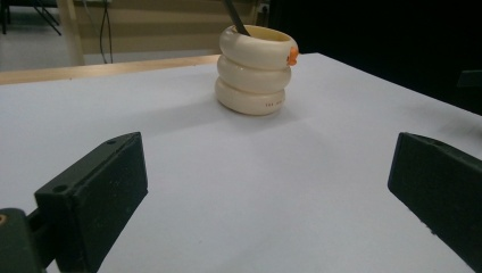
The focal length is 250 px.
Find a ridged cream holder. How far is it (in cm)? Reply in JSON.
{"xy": [258, 56], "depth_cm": 28.9}
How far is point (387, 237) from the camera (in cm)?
20.7
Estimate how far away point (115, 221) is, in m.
0.072
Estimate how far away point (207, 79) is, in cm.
42.3
